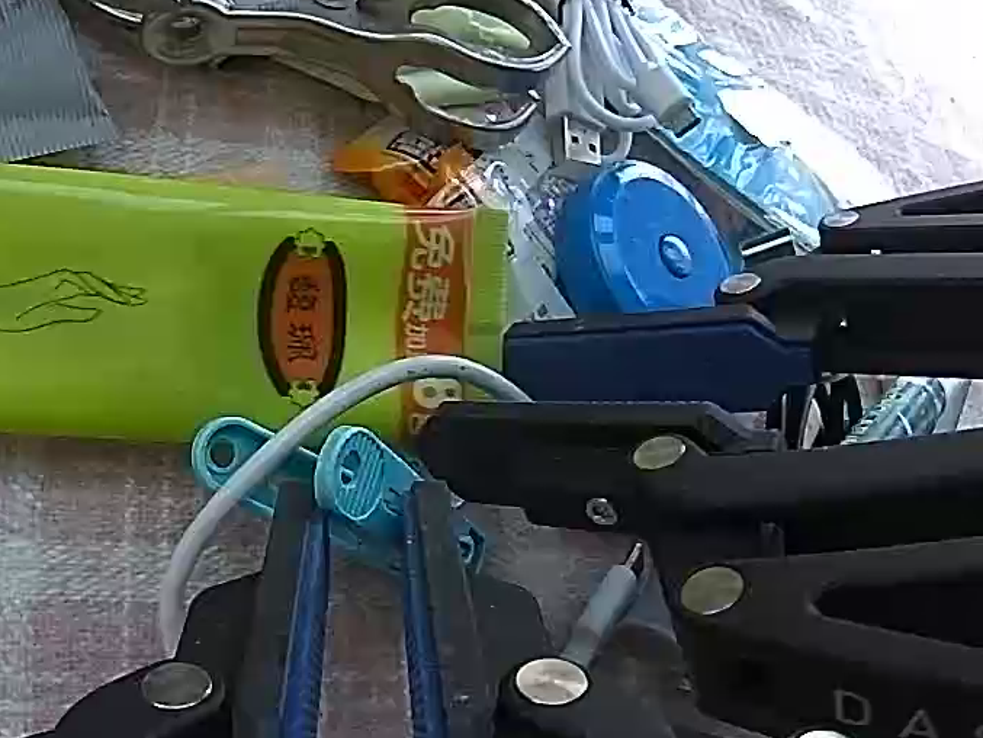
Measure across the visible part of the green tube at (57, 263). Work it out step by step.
Actual size: about 4.1 cm
Endpoints: (46, 434), (64, 168)
Apparent size = sqrt((64 - 46)^2 + (434 - 168)^2) = 267 px
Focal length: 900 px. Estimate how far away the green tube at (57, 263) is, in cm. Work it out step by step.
Depth = focal length * actual size / apparent size = 900 * 4.1 / 267 = 13.8 cm
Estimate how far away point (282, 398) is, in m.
0.141
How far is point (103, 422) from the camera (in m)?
0.132
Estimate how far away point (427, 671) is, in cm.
8.4
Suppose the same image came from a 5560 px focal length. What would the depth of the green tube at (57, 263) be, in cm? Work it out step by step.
Depth = focal length * actual size / apparent size = 5560 * 4.1 / 267 = 85.4 cm
